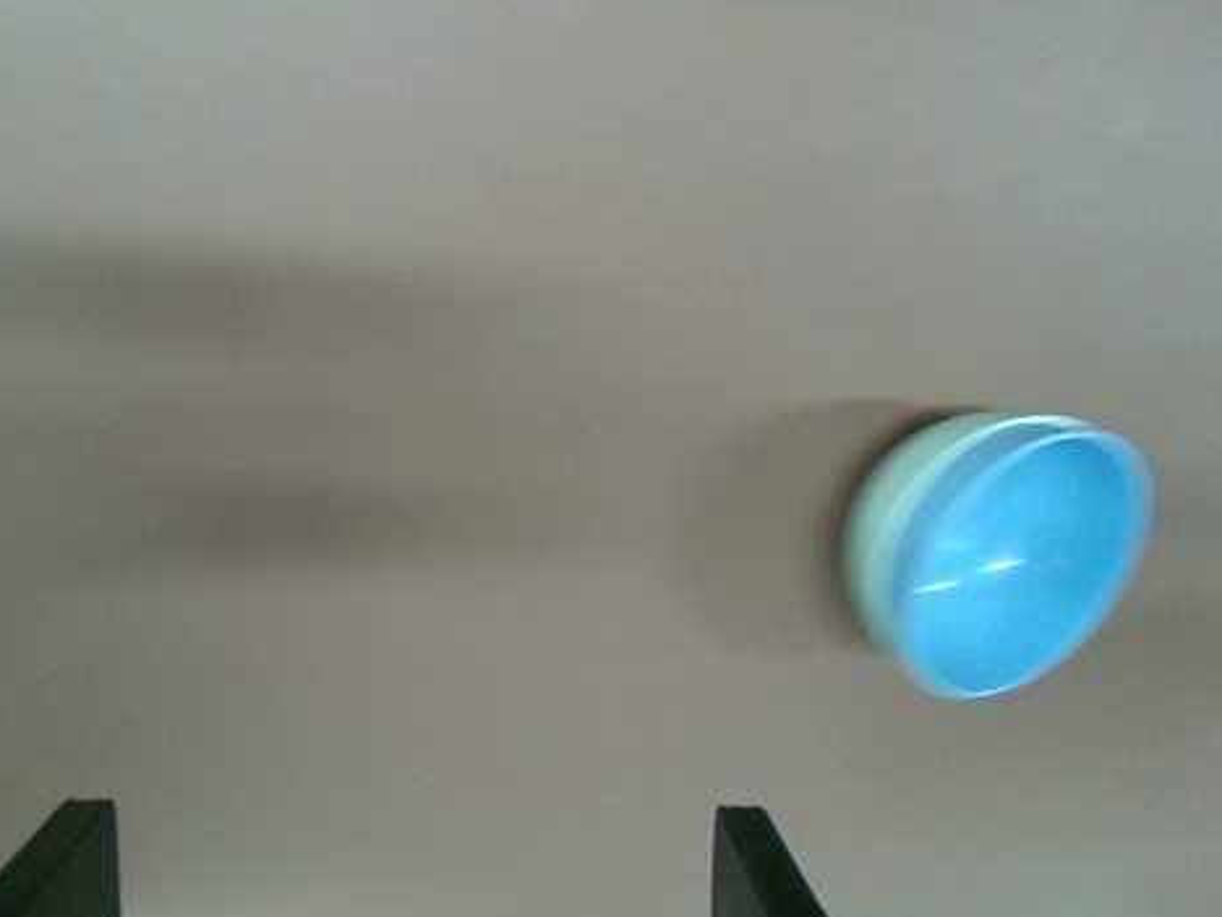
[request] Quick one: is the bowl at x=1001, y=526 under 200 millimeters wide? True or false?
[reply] True.
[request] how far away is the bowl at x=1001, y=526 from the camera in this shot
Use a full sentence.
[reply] The bowl at x=1001, y=526 appears at a camera distance of 49.1 centimeters.
